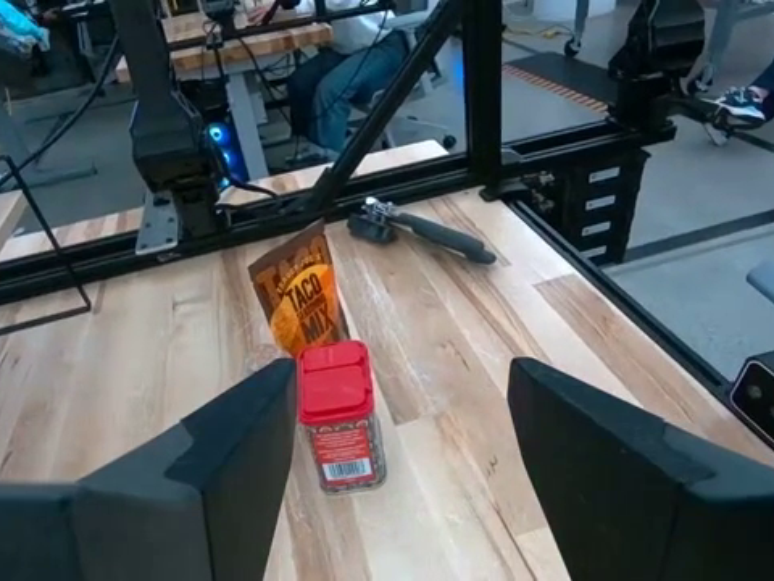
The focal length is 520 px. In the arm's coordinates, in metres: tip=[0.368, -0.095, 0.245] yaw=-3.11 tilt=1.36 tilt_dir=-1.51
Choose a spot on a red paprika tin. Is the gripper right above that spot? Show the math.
Red paprika tin: pixel (336, 413)
Where the gripper would land: below the image
Error right in the image ≈ -0.049 m
Error up in the image ≈ 0.145 m
Image right, in the arm's axes = (cos(yaw), sin(yaw)) = (cos(-3.11), sin(-3.11)) = (-1.000, -0.032)
Image up, in the arm's axes = (-sin(yaw), cos(yaw)) = (0.032, -1.000)
Move = error right · image right + error up · image up = -0.049 · (-1.000, -0.032) + 0.145 · (0.032, -1.000) = (0.054, -0.143) m
New position = tip + move = (0.368, -0.095) + (0.054, -0.143) = (0.422, -0.238) m
Length of the move = √(0.054² + (-0.143)²) = 0.153 m
Lined up (within 0.02 m)? 0.153 ≥ 0.02, so no
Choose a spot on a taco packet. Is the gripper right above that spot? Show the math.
Taco packet: pixel (297, 294)
Where the gripper would land: below the image
Error right in the image ≈ -0.078 m
Error up in the image ≈ 0.248 m
Image right, in the arm's axes = (cos(yaw), sin(yaw)) = (cos(-3.11), sin(-3.11)) = (-1.000, -0.032)
Image up, in the arm's axes = (-sin(yaw), cos(yaw)) = (0.032, -1.000)
Move = error right · image right + error up · image up = -0.078 · (-1.000, -0.032) + 0.248 · (0.032, -1.000) = (0.086, -0.246) m
New position = tip + move = (0.368, -0.095) + (0.086, -0.246) = (0.454, -0.341) m
Length of the move = √(0.086² + (-0.246)²) = 0.261 m
Lined up (within 0.02 m)? 0.261 ≥ 0.02, so no
